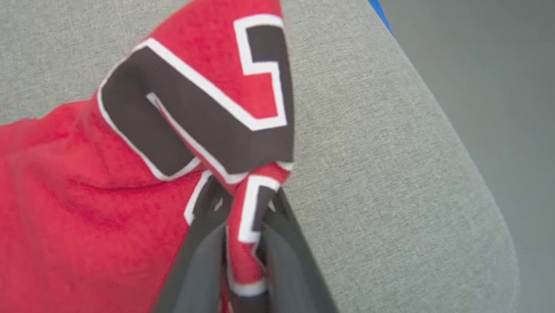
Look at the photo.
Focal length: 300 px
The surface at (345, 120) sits twenty-one centimetres from the camera.
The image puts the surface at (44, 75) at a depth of nineteen centimetres.
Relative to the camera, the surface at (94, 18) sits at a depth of twenty-one centimetres.
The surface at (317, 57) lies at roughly twenty-three centimetres from the camera.
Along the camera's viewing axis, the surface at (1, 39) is twenty centimetres out.
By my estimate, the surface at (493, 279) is twenty centimetres from the camera.
